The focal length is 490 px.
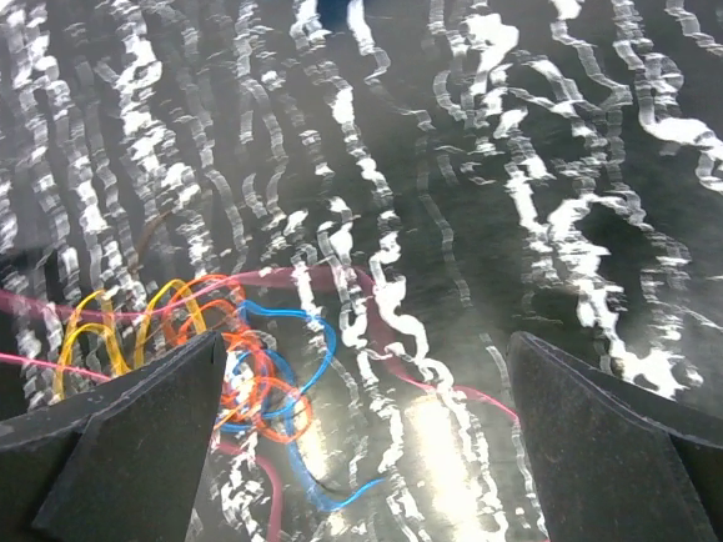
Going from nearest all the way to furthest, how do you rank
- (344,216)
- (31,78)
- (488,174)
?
(488,174), (344,216), (31,78)

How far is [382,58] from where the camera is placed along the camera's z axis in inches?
15.30

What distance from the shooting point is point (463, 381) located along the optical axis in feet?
1.168

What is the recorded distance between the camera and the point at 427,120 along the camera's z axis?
0.372m

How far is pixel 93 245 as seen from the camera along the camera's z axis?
53.9 centimetres

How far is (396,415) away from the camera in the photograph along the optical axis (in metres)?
0.379

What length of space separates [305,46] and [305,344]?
25.4cm

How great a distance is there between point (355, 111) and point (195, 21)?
208 millimetres

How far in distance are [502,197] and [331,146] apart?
0.487 ft

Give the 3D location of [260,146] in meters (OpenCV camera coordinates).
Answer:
(-0.090, -0.111, 0.440)

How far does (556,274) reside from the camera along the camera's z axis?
0.329 m

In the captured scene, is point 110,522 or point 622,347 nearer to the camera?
point 110,522

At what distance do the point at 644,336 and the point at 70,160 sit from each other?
23.39 inches

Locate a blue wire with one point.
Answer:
(332, 340)

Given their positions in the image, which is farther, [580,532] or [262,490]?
[262,490]

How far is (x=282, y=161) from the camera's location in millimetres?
430

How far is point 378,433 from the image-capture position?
1.264 feet

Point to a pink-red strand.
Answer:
(466, 394)

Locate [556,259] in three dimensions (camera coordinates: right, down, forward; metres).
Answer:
(0.132, -0.008, 0.329)
